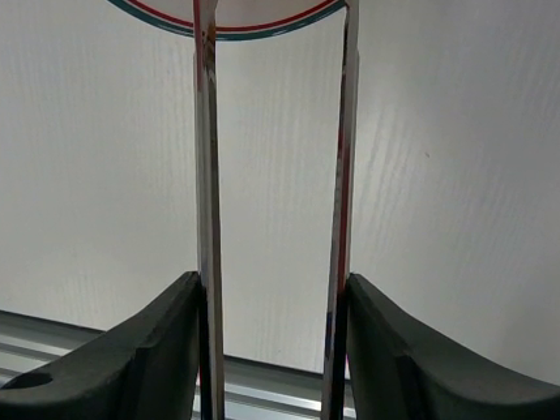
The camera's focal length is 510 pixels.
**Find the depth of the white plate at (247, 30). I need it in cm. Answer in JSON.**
{"answer_cm": 23.6}

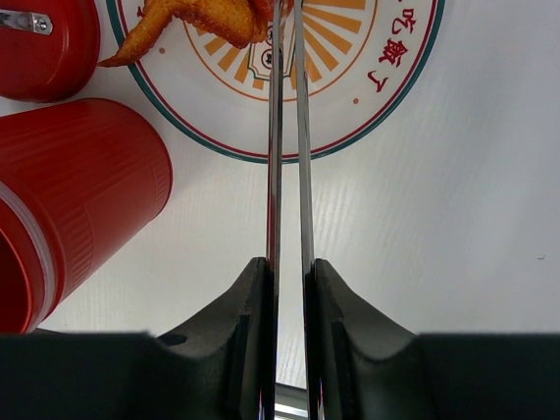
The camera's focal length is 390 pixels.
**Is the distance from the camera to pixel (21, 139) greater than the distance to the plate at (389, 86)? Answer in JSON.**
{"answer": false}

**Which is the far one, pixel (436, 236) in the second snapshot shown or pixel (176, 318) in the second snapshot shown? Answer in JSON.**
{"answer": "pixel (176, 318) in the second snapshot shown"}

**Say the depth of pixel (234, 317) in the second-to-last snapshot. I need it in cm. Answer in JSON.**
{"answer_cm": 34.7}

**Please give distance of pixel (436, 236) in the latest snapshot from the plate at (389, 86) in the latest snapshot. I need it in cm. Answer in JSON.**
{"answer_cm": 12.2}

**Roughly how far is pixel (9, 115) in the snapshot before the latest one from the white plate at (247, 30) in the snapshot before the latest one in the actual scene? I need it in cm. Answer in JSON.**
{"answer_cm": 16.4}

